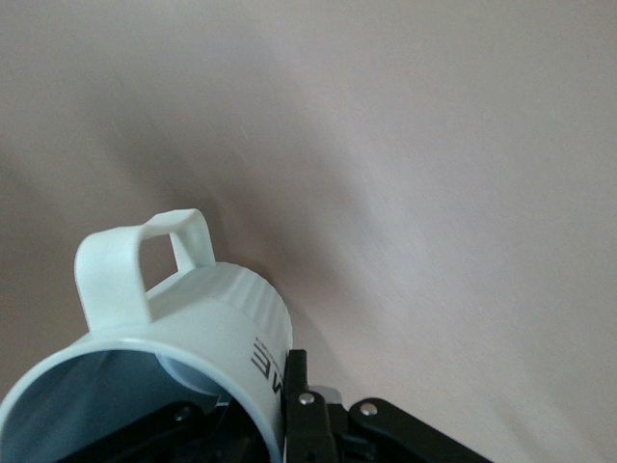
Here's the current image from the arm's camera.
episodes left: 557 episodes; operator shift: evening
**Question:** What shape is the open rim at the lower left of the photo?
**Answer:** The rim is round.

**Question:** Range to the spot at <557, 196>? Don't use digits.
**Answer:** eight inches

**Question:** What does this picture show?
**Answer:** A white mug tipped on its side, with dark markings on it, is held by a black gripper in front of a plain greyish-beige surface.

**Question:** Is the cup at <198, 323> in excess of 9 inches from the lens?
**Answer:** no

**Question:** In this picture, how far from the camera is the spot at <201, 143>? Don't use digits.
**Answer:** eight inches

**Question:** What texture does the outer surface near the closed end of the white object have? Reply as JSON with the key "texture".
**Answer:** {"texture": "ridged"}

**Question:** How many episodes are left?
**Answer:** 557 episodes

